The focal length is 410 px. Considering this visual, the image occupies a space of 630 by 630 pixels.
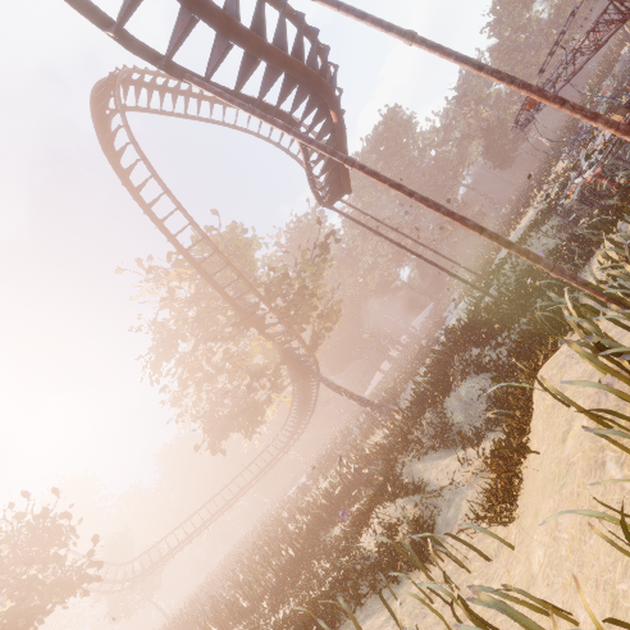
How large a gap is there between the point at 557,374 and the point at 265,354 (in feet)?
62.7

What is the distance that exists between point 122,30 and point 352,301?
59.1 meters

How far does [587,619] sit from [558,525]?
47.7 inches

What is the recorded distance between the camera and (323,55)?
12.5m

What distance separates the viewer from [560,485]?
5058 millimetres

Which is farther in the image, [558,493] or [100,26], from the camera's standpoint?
[100,26]

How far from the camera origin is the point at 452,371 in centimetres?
1517

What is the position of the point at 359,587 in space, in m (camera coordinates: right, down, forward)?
(1.00, 6.14, 8.88)

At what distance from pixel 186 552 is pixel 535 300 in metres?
78.5

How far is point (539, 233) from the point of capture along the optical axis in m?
19.8

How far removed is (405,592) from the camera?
20.6 ft

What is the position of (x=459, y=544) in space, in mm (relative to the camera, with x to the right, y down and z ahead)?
(2943, 4709, 8096)

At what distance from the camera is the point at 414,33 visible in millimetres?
6880

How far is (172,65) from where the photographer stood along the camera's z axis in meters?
8.23

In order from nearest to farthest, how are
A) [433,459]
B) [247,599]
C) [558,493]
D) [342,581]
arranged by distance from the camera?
[558,493] → [342,581] → [433,459] → [247,599]

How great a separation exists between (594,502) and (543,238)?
59.5ft

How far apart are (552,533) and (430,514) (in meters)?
5.04

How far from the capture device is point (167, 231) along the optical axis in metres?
20.6

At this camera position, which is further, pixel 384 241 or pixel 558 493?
pixel 384 241

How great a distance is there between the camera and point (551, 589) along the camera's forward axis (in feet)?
14.7

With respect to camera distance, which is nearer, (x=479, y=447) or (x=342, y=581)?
(x=342, y=581)

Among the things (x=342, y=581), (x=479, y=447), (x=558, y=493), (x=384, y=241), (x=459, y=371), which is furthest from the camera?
(x=384, y=241)

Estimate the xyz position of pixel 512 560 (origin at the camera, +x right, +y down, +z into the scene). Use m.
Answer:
(3.05, 3.79, 6.10)
